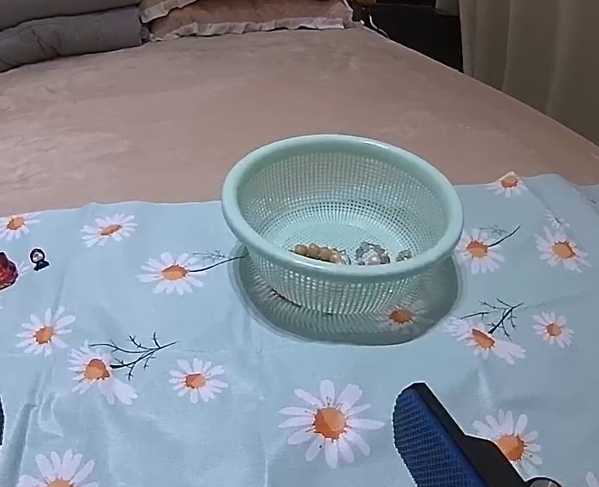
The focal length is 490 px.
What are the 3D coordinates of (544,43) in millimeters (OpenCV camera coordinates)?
(858, -653, 1400)

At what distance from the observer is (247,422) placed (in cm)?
31.0

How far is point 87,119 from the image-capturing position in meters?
0.776

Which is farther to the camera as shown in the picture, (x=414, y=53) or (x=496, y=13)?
(x=496, y=13)

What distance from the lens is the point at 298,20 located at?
149.4cm

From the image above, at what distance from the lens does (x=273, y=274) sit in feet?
1.276

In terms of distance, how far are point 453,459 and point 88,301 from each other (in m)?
0.372

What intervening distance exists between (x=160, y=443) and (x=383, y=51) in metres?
1.186

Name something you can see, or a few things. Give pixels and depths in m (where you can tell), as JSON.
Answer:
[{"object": "beige bed", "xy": [158, 110], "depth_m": 0.806}, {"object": "mint mesh basket", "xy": [341, 180]}, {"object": "beaded bracelet", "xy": [317, 251]}, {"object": "small ring", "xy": [38, 258]}, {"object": "daisy-print cloth", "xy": [197, 448], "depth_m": 0.291}]

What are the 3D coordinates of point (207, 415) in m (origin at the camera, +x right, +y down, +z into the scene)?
(-0.059, 0.117, 0.312)

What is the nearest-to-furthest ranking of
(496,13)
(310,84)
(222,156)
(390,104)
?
1. (222,156)
2. (390,104)
3. (310,84)
4. (496,13)

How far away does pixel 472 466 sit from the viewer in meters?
0.084

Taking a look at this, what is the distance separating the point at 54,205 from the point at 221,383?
1.104ft

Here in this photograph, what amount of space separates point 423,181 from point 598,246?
23.0cm

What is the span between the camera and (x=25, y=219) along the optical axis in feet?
1.651

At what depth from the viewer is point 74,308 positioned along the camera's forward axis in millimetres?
384

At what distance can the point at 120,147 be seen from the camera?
0.673 meters

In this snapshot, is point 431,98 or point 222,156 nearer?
point 222,156
